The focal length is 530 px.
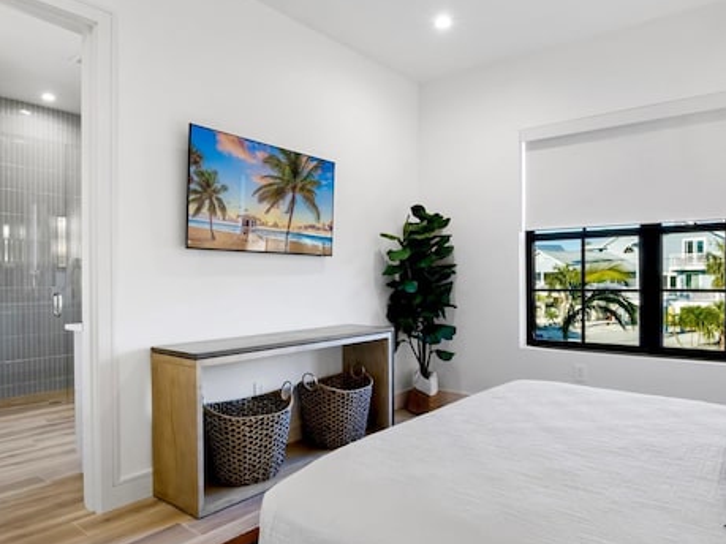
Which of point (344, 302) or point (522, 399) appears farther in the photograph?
point (344, 302)

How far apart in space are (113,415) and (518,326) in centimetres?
293

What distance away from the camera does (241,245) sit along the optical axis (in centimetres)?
323

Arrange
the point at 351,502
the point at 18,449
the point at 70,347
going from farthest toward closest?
1. the point at 70,347
2. the point at 18,449
3. the point at 351,502

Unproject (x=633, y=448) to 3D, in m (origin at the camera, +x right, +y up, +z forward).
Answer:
(0.82, -0.54, 1.61)

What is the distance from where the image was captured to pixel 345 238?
161 inches

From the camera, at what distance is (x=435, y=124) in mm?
4705

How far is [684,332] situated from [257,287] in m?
2.91

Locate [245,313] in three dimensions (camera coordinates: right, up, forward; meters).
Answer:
(-0.73, -0.26, 3.31)

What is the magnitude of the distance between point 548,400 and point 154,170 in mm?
2263

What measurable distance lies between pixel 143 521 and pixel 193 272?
1.29m

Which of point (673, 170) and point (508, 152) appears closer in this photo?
point (673, 170)

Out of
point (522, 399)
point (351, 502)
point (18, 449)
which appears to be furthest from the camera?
point (18, 449)

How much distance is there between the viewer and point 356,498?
1.27 m

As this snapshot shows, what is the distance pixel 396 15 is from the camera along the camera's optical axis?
358 cm

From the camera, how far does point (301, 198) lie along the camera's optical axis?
362 centimetres

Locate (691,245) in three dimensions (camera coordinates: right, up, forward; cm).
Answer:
(224, 18, 360)

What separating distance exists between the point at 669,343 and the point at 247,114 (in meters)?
3.23

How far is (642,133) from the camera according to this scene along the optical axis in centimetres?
370

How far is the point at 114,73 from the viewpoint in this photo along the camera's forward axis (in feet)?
8.70

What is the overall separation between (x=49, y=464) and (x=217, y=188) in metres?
1.96

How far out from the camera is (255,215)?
331cm

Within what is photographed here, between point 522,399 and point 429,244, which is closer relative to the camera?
point 522,399
